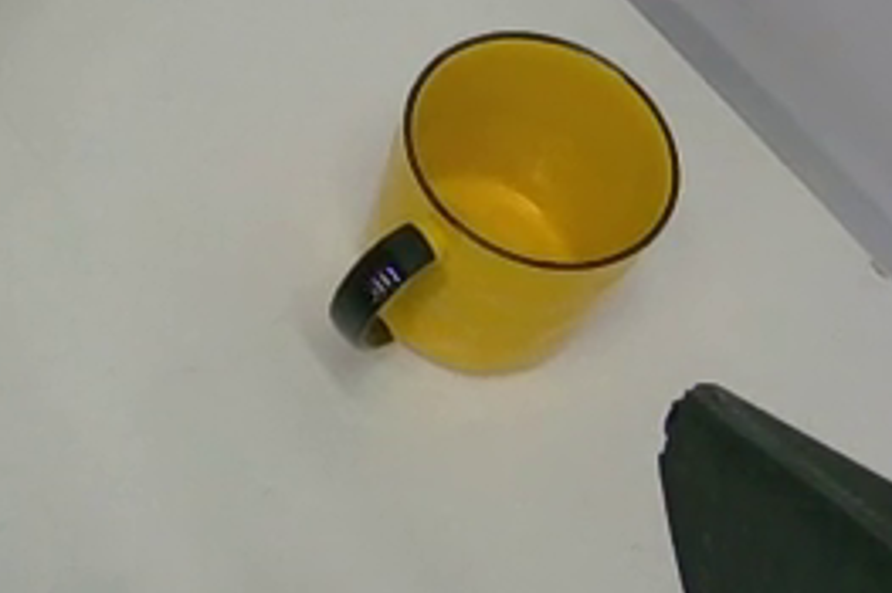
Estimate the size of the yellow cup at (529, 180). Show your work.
Physical span ~ 11.3 cm
Endpoints: (461, 367), (578, 49)
Apparent span = sqrt((578 - 461)**2 + (367 - 49)**2) = 339 px
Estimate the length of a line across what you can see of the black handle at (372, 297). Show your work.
Physical span ~ 4.1 cm
Endpoints: (350, 341), (411, 224)
Apparent span = sqrt((411 - 350)**2 + (341 - 224)**2) = 132 px
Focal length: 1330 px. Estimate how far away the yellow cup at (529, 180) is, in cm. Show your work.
Depth = focal length * physical span / apparent span = 1330 * 11.3 / 339 = 44.3 cm
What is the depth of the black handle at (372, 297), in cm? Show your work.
Depth = focal length * physical span / apparent span = 1330 * 4.1 / 132 = 41.3 cm
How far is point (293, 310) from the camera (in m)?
0.463
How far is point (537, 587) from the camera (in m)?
0.427
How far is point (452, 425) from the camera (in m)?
0.451
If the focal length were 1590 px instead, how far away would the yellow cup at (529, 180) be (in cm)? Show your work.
Depth = focal length * physical span / apparent span = 1590 * 11.3 / 339 = 53.0 cm
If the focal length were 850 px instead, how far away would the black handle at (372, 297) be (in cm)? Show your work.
Depth = focal length * physical span / apparent span = 850 * 4.1 / 132 = 26.4 cm
